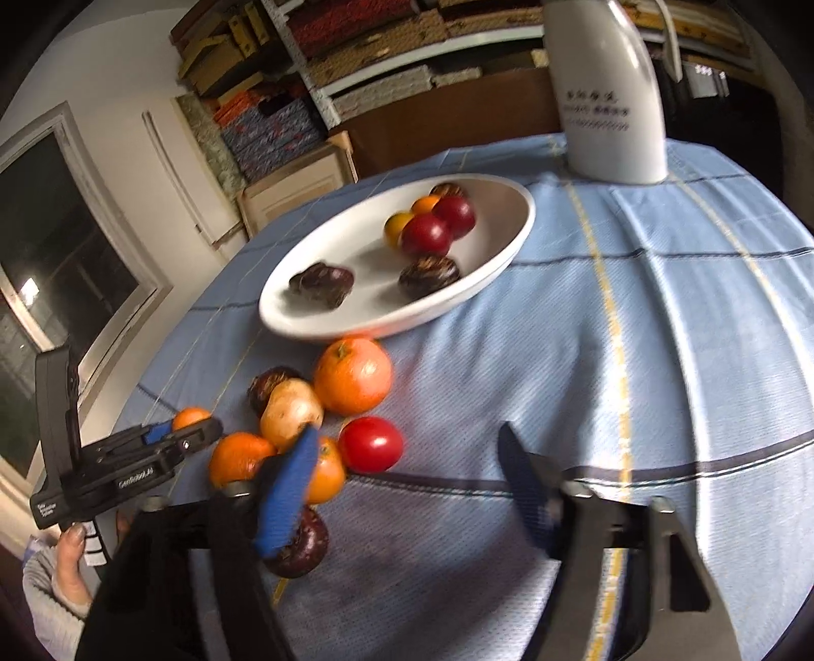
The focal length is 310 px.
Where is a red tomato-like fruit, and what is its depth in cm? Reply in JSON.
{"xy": [371, 446], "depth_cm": 13.7}
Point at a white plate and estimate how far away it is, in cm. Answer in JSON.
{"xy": [351, 242], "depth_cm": 34.3}
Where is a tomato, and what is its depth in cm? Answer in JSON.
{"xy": [326, 483], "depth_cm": 13.4}
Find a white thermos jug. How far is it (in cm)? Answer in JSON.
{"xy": [598, 131], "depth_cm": 23.7}
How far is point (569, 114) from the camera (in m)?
0.252
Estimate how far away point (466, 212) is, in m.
0.246
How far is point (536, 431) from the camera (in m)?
0.137
